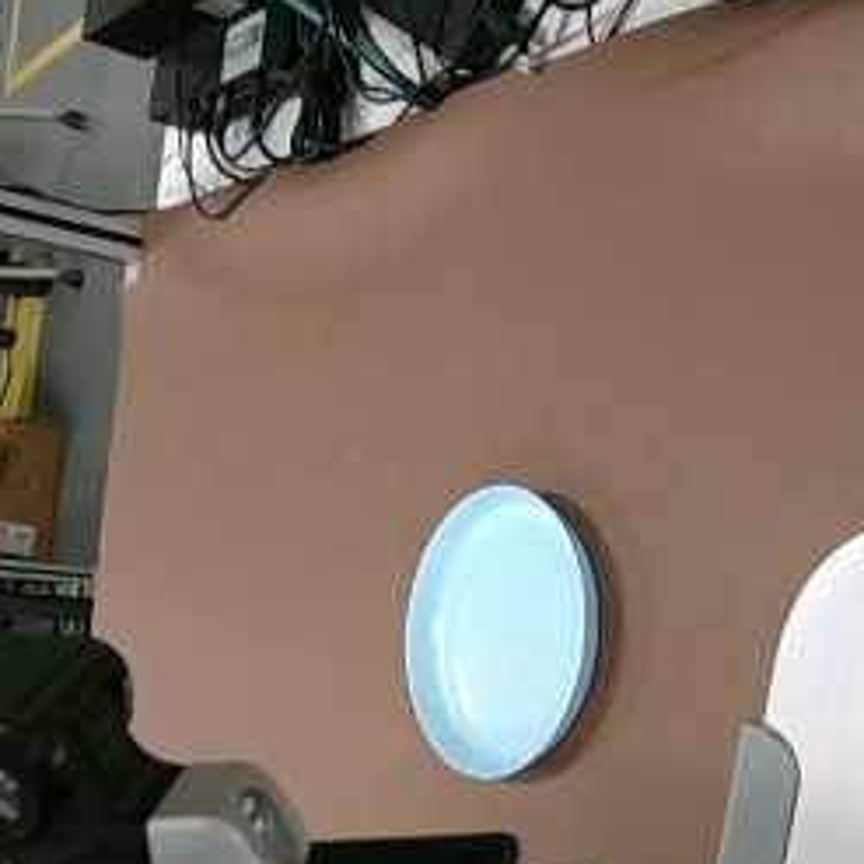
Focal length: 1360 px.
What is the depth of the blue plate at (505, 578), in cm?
85.8
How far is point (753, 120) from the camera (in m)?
0.761
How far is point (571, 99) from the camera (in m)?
0.889
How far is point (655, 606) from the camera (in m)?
0.777
